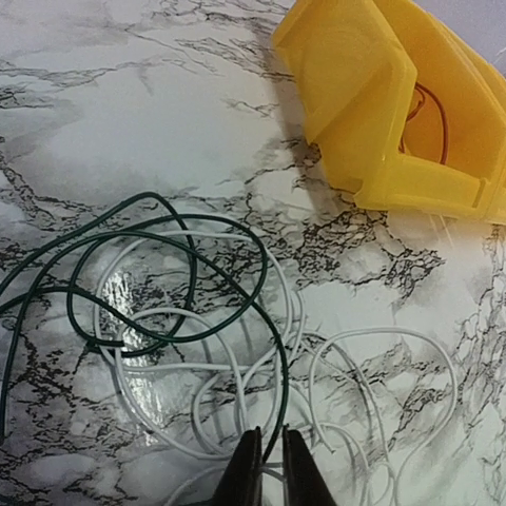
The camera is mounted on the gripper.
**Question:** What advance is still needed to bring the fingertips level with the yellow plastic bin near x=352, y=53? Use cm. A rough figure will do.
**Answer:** 12 cm

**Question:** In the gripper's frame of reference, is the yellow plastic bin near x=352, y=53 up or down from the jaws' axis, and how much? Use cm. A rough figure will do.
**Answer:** up by 12 cm

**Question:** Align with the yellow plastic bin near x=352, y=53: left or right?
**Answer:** right

